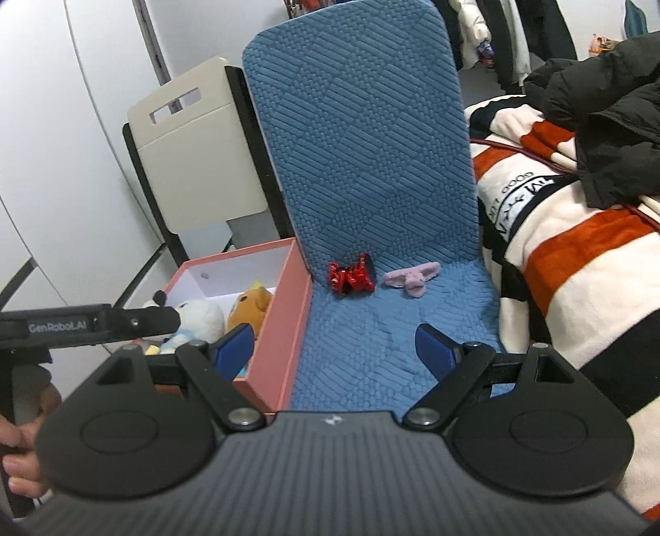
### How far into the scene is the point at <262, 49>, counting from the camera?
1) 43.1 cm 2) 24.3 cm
1) 43.1 cm

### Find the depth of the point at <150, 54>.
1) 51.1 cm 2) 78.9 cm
2) 78.9 cm

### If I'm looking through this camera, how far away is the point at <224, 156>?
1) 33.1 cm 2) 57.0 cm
2) 57.0 cm

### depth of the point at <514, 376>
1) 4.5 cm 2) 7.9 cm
2) 7.9 cm

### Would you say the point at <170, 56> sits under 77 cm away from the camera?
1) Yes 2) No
2) No

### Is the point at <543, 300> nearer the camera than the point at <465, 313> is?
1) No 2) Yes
2) Yes

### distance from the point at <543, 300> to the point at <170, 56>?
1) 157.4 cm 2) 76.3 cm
1) 157.4 cm

